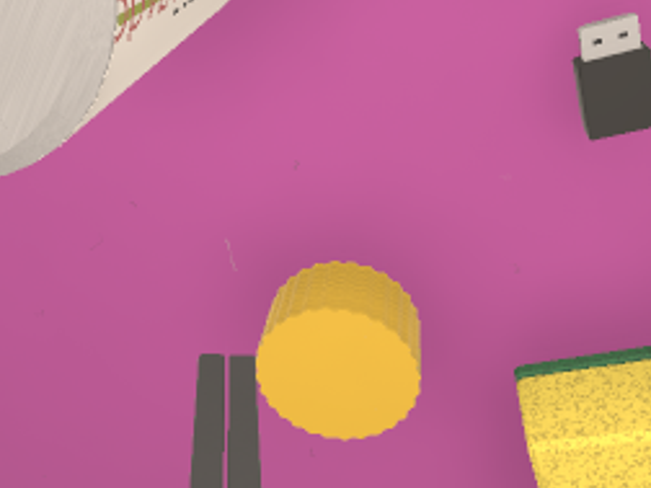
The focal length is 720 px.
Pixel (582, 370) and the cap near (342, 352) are 3.2 in apart.
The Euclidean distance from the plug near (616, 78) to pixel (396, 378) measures 4.2 in.
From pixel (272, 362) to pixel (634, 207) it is 4.8 in.
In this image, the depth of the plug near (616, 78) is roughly 7.9 in.
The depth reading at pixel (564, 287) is 9.7 in.
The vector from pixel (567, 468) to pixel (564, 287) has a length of 2.2 in.
